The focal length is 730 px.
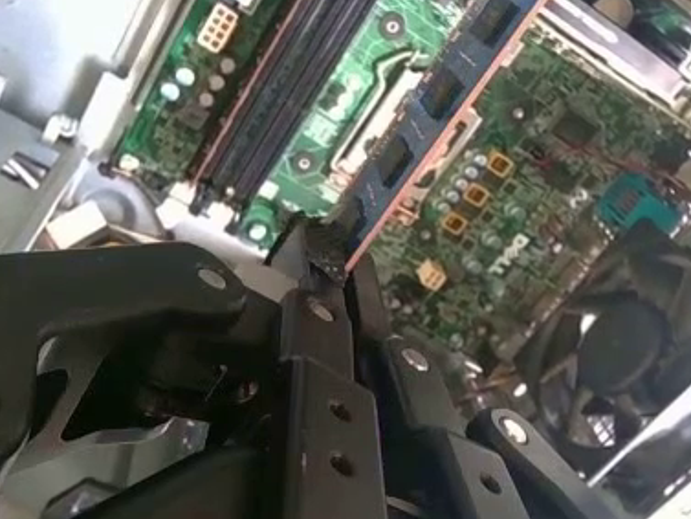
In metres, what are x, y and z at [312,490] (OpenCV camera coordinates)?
(-0.003, 0.024, 0.074)

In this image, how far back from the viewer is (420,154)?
15.1 cm

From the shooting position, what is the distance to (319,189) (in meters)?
0.367

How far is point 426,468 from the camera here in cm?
9.4

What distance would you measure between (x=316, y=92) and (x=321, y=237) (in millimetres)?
201

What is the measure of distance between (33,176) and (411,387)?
27.9 cm

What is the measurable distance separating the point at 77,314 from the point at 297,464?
0.033m

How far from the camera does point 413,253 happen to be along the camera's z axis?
0.390 meters

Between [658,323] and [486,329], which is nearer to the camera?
[658,323]

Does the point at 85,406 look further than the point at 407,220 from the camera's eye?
No

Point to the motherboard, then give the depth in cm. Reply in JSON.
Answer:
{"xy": [592, 125], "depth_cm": 36.8}

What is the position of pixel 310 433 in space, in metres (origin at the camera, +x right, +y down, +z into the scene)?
(-0.004, 0.020, 0.083)

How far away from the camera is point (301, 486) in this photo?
0.074 metres

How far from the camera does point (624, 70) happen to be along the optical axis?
0.931 feet

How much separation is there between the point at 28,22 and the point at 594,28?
0.245 meters

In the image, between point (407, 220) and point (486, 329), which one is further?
point (486, 329)

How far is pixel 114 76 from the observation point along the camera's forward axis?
33.5cm

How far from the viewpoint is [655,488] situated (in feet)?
0.923
